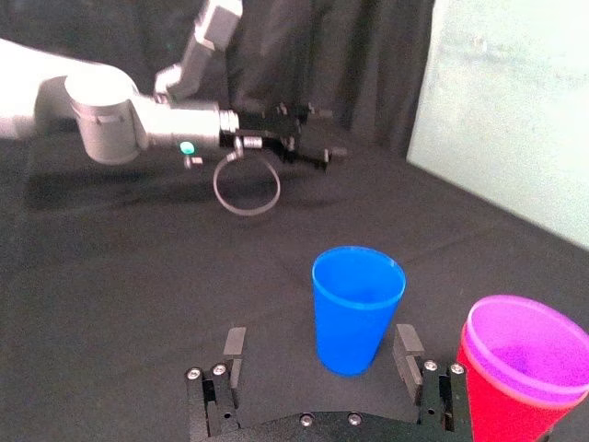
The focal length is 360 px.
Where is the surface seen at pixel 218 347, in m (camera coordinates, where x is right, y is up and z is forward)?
(-0.064, -0.098, 0.292)

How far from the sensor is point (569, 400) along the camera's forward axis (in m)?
0.17

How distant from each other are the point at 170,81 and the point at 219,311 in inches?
9.15

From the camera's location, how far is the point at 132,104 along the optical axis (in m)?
0.37

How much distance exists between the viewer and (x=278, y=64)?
32.66 inches

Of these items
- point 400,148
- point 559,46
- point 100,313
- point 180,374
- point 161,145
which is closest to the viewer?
point 180,374

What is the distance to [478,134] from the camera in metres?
0.84

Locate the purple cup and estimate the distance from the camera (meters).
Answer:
(525, 348), 0.225 meters

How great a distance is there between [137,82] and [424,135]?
0.71 meters

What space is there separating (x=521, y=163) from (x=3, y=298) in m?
0.90

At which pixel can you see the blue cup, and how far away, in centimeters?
[358, 308], 22.4 centimeters

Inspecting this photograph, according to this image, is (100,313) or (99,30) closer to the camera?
(100,313)

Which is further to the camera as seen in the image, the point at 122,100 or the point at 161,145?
the point at 161,145

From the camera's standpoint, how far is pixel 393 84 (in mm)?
912

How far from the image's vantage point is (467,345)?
0.20 m

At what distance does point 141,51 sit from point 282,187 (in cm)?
45.2

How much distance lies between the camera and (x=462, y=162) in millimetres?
896

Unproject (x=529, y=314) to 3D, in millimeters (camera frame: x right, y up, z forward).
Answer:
(140, -53, 217)

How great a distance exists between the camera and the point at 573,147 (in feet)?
2.24

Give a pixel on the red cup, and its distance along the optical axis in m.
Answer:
[497,412], 0.190 m
